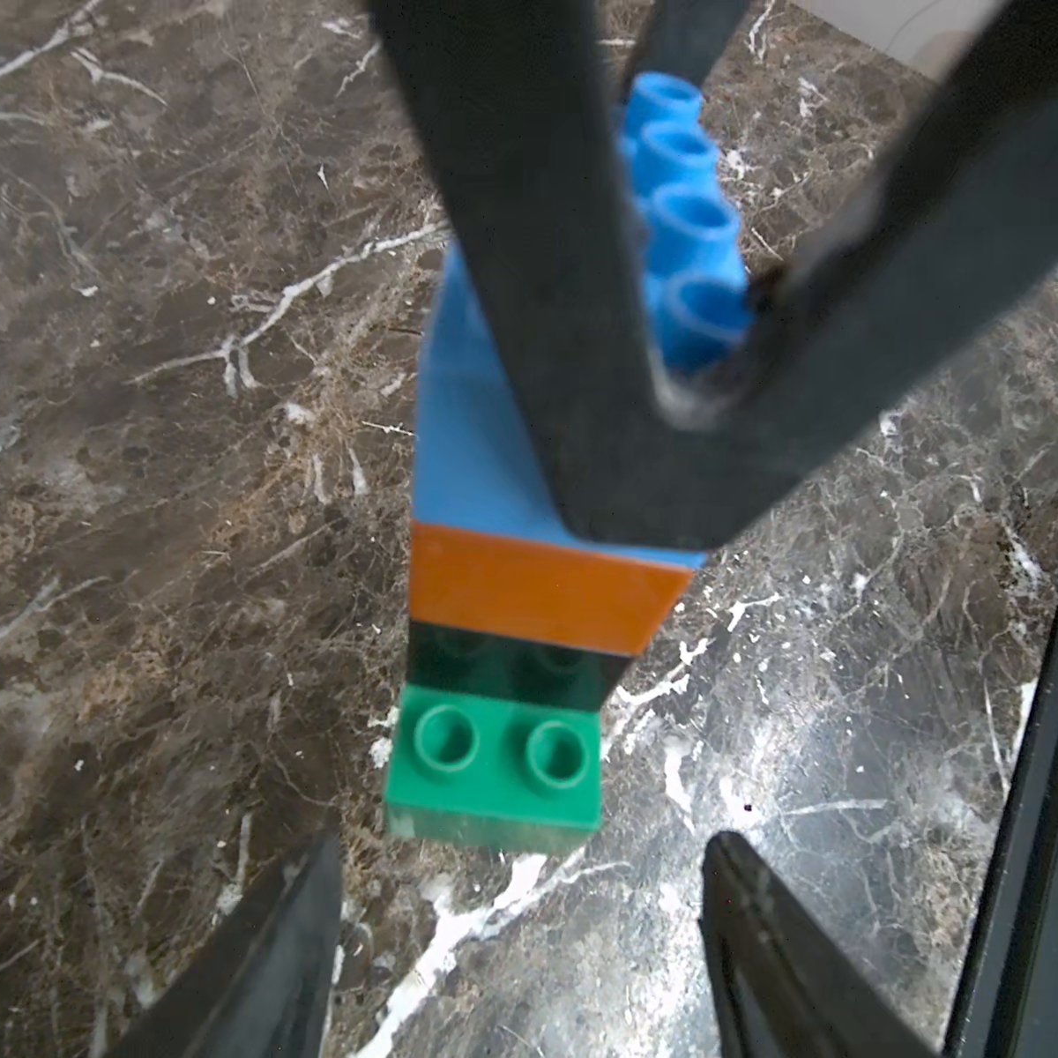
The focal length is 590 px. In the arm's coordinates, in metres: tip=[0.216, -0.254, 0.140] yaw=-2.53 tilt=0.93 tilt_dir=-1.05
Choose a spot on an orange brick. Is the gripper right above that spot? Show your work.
Orange brick: at (538, 588)
Spot straight below the gripper: (516, 865)
Error right in the picture ~ -0.003 m
Error up in the picture ~ 0.029 m
Picture right, in the arm's axes = (cos(yaw), sin(yaw)) = (cos(-2.53), sin(-2.53)) = (-0.819, -0.574)
Picture up, in the arm's axes = (-sin(yaw), cos(yaw)) = (0.574, -0.819)
Move = error right * picture right + error up * picture up = -0.003 * (-0.819, -0.574) + 0.029 * (0.574, -0.819) = (0.019, -0.022) m
Target = tip + move = (0.216, -0.254) + (0.019, -0.022) = (0.235, -0.276) m
Length of the move = sqrt(0.019**2 + (-0.022)**2) = 0.029 m
Lined up (within 0.02 m)? 0.029 >= 0.02, so no
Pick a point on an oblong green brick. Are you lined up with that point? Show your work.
Oblong green brick: at (494, 778)
Spot straight below the gripper: (516, 865)
Error right in the picture ~ -0.006 m
Error up in the picture ~ 0.011 m
Picture right, in the arm's axes = (cos(yaw), sin(yaw)) = (cos(-2.53), sin(-2.53)) = (-0.819, -0.574)
Picture up, in the arm's axes = (-sin(yaw), cos(yaw)) = (0.574, -0.819)
Move = error right * picture right + error up * picture up = -0.006 * (-0.819, -0.574) + 0.011 * (0.574, -0.819) = (0.011, -0.006) m
Target = tip + move = (0.216, -0.254) + (0.011, -0.006) = (0.227, -0.260) m
Length of the move = sqrt(0.011**2 + (-0.006)**2) = 0.013 m
Lined up (within 0.02 m)? 0.013 < 0.02, so yes
